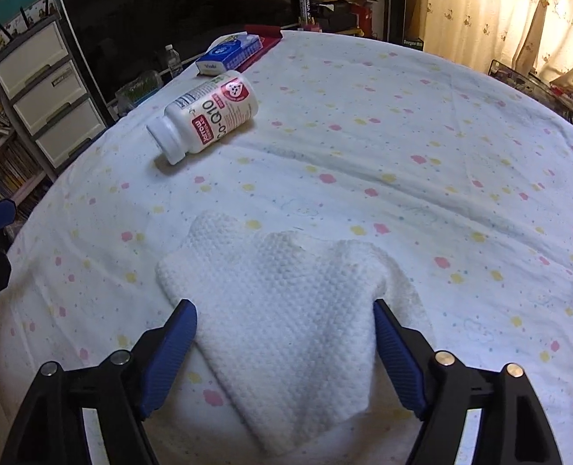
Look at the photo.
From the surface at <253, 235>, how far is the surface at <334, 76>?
It comes to 8.7 in.
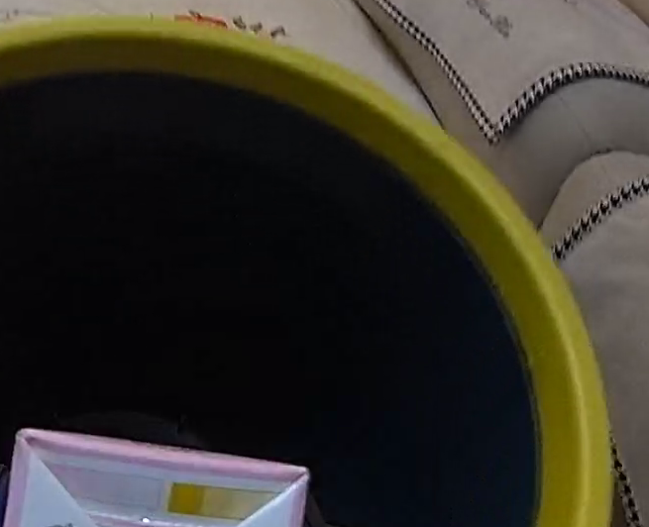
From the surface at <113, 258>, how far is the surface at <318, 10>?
It comes to 43.6 in.
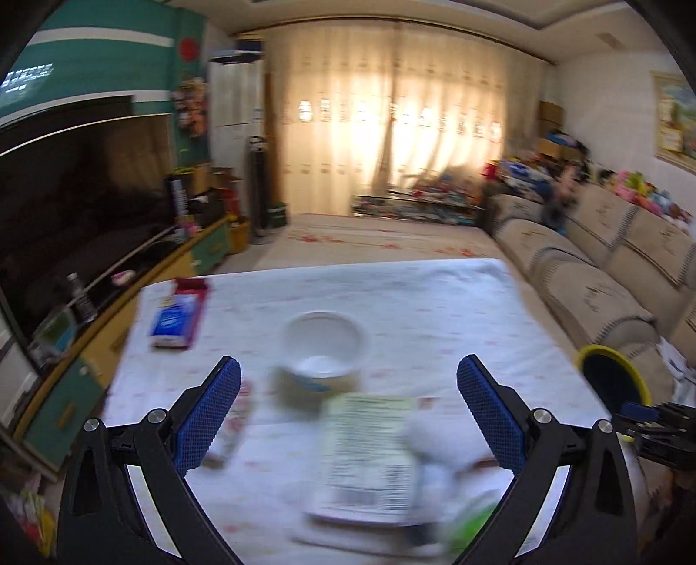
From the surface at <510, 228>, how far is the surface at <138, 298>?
It comes to 97.0 in.
